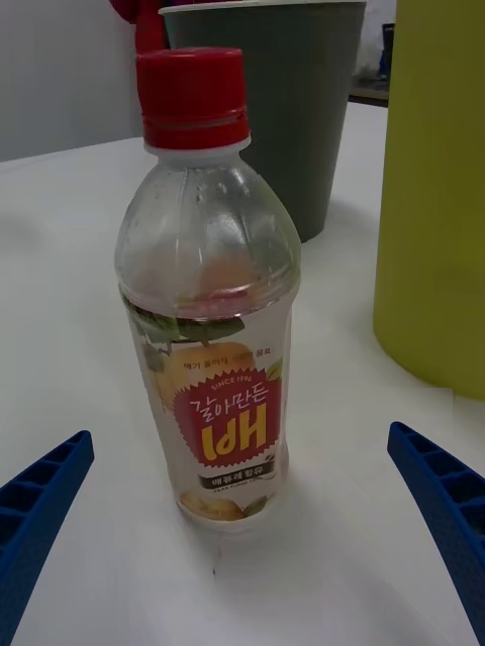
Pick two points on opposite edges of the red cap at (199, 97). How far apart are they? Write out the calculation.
Real size: about 2.9 cm
Opposite edges: (141, 103), (245, 94)
Size in the image = sqrt((245 - 141)^2 + (103 - 94)^2) = 104 px
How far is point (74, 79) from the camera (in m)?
1.315
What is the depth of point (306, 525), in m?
0.206
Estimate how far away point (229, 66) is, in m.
0.101
